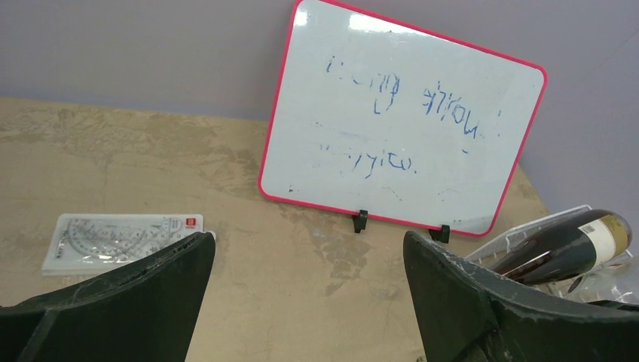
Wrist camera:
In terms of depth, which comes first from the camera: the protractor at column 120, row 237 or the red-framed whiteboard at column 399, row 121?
The protractor sits closer.
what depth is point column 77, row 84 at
49.8 cm, roughly.
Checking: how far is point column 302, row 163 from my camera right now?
That's 49.8 cm.
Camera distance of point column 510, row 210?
Roughly 69.9 cm.
